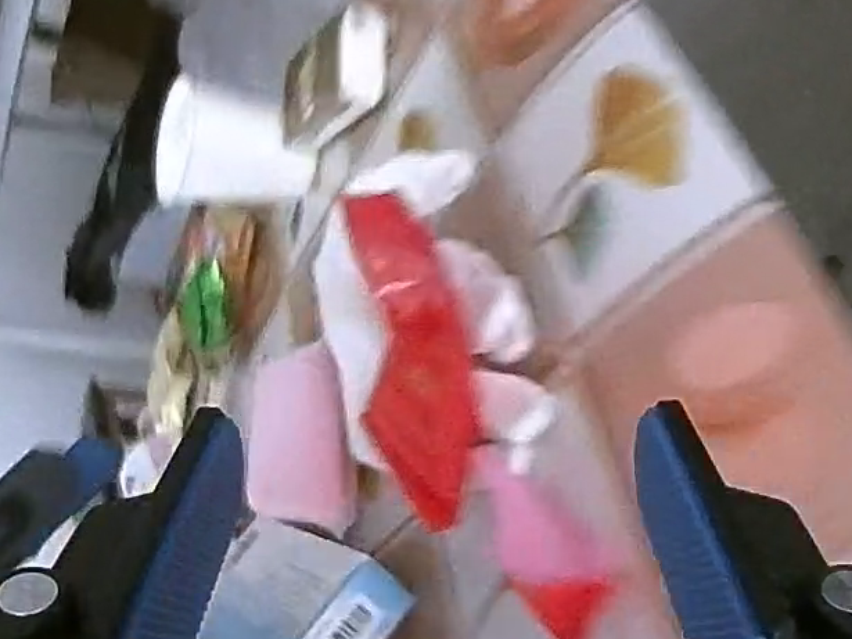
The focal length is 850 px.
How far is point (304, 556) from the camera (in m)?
0.315
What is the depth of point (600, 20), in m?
0.282
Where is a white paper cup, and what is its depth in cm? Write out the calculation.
Position in the image: (219, 149)
Opposite edges: (235, 93), (235, 203)
Size in the image = 203 - 93 = 110 px
Actual size ~ 6.3 cm
Distance = focal length * actual size / size in the image = 850 * 6.3 / 110 = 48.7 cm
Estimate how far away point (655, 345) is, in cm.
22.5
